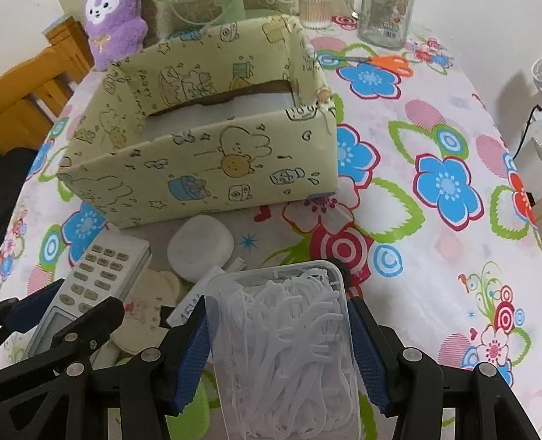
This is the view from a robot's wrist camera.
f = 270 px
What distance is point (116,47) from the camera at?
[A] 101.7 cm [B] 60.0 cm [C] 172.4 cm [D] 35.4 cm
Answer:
[D]
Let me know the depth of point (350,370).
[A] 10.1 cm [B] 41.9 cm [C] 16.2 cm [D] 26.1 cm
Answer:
[A]
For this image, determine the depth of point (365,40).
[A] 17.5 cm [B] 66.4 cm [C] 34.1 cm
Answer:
[C]
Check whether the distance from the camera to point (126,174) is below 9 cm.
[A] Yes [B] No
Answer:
[B]
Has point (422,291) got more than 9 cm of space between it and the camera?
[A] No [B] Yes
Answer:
[B]
